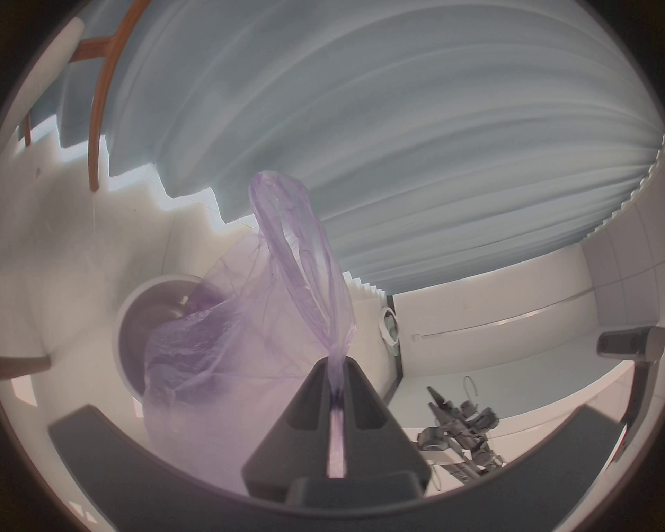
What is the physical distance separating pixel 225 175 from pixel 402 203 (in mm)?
569

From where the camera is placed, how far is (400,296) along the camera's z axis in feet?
6.690

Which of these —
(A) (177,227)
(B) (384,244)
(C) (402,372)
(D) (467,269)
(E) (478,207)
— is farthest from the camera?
(C) (402,372)

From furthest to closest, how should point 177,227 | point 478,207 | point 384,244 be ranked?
point 384,244
point 478,207
point 177,227

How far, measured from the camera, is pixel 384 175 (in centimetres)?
47.6

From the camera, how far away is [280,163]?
417 millimetres

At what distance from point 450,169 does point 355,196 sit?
0.971 ft

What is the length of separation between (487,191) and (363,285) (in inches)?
48.24

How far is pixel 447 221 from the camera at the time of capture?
660mm

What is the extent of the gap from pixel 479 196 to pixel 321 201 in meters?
0.571

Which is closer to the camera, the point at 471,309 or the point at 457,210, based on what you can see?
the point at 457,210

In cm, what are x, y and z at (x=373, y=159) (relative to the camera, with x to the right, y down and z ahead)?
(11.8, -30.7, 46.0)

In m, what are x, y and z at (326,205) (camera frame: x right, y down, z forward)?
(-0.017, -0.197, 0.569)

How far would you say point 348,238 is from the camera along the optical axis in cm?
77.0

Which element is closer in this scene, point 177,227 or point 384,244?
point 177,227

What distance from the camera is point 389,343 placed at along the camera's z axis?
1680mm

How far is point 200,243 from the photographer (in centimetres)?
50.1

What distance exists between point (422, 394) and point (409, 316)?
869 millimetres

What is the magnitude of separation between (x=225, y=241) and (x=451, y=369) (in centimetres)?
233.5

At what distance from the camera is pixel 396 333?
1.879m

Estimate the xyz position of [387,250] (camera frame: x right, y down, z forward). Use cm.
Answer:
(29.1, -8.0, 91.3)

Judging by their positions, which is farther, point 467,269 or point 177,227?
point 467,269

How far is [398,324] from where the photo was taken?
2.009 meters
